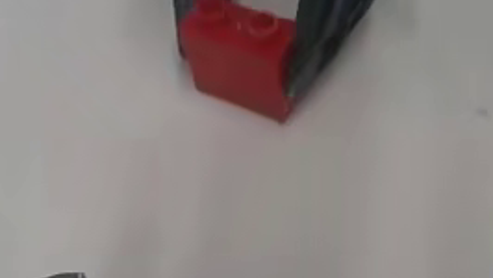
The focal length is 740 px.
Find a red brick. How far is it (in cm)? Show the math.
Location: (238, 54)
Opposite edges: (178, 34), (287, 71)
Span in the image = sqrt((287 - 178)**2 + (71 - 34)**2) = 115 px
Actual span ~ 3.5 cm
Depth = focal length * actual span / span in the image = 740 * 3.5 / 115 = 22.5 cm
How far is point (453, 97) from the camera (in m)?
0.23
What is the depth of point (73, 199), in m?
0.22
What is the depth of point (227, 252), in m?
0.21
